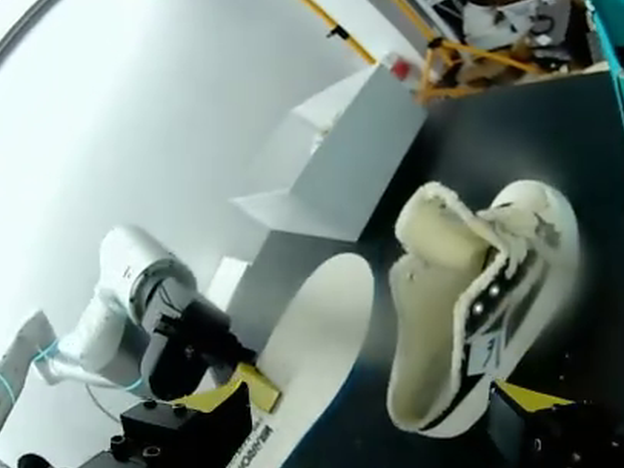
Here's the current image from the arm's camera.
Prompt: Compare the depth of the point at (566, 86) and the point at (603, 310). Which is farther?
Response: The point at (566, 86).

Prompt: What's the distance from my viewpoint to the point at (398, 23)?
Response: 1.89 meters.

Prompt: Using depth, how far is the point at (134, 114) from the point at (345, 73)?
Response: 1.30 meters.

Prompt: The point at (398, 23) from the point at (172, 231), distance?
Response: 1.95 meters.

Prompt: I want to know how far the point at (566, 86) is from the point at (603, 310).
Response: 0.34 meters.

